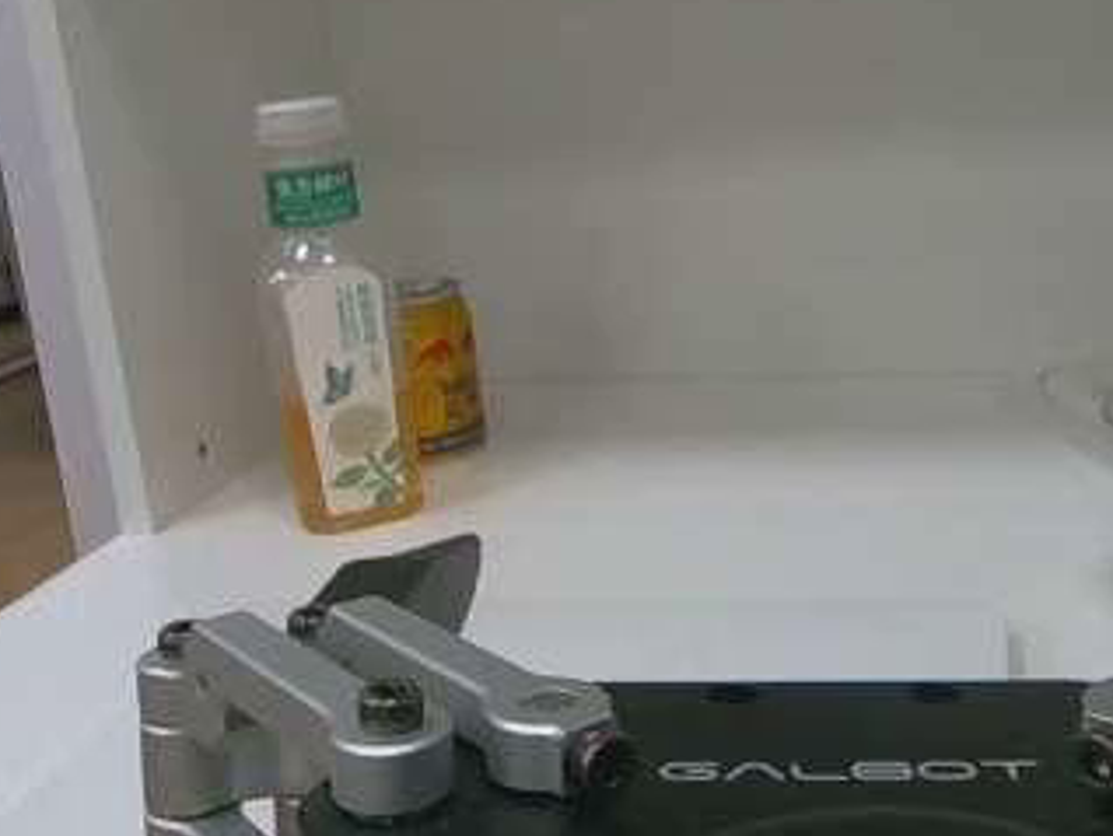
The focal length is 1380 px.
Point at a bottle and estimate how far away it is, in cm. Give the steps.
Location: (351, 452)
Endpoints: (289, 104), (363, 524)
Span in pixels = √((363 - 289)² + (524 - 104)²) = 426 px
True span ≈ 20.0 cm
Distance from the camera = focal length × true span / span in pixels = 1380 × 20.0 / 426 = 64.8 cm
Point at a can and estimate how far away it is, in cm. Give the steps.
Location: (435, 316)
Endpoints: (429, 280), (453, 450)
Span in pixels = √((453 - 429)² + (450 - 280)²) = 172 px
True span ≈ 9.2 cm
Distance from the camera = focal length × true span / span in pixels = 1380 × 9.2 / 172 = 73.8 cm
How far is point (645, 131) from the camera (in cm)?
81.8
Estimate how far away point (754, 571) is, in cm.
57.5
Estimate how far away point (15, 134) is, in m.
0.903
